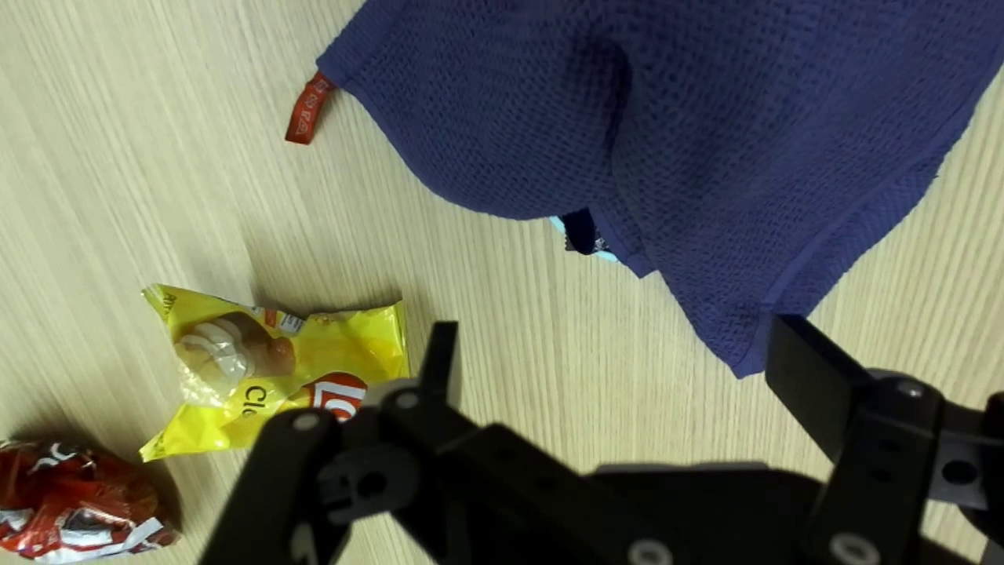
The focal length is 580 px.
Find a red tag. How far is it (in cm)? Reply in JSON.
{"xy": [309, 108], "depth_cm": 29.0}
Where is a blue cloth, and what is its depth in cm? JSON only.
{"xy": [745, 172], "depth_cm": 19.6}
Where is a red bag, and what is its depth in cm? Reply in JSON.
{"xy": [78, 498], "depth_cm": 39.2}
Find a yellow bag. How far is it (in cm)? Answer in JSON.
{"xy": [267, 369], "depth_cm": 30.5}
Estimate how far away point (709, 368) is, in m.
0.35
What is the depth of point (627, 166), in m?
0.19
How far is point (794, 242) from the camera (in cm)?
25.1
